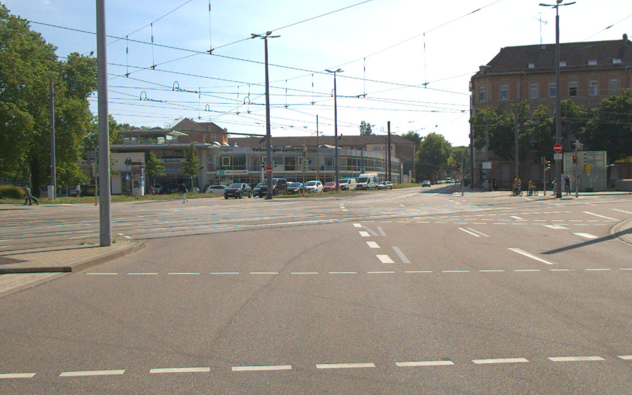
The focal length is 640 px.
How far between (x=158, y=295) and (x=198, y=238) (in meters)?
8.82

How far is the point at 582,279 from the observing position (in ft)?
34.4

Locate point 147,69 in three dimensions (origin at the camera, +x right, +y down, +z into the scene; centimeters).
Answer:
(-612, -442, 2308)

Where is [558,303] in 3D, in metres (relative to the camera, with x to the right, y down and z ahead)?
(3.20, 1.32, 8.38)

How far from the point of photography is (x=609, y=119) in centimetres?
7639

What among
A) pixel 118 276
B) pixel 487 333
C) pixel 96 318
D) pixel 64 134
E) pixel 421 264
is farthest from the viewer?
pixel 64 134

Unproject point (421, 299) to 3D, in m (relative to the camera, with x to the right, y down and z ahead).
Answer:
(1.42, 1.32, 8.62)

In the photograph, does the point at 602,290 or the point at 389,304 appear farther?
the point at 602,290

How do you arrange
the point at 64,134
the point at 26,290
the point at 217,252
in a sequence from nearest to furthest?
the point at 26,290, the point at 217,252, the point at 64,134

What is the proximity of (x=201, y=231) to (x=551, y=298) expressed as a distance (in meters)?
12.7

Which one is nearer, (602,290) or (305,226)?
(602,290)

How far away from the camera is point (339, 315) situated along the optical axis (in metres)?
7.60

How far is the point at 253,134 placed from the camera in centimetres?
5594

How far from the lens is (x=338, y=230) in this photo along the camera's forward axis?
20.1 m

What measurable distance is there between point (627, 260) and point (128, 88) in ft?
66.6

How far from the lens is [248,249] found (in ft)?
49.1

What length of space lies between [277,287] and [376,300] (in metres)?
1.80

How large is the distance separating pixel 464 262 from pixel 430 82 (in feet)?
57.2

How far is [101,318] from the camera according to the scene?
7.44 meters

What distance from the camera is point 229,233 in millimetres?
18982

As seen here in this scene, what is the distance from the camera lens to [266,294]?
9.02 m

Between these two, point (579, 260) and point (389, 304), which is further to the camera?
point (579, 260)

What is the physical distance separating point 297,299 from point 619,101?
256 feet
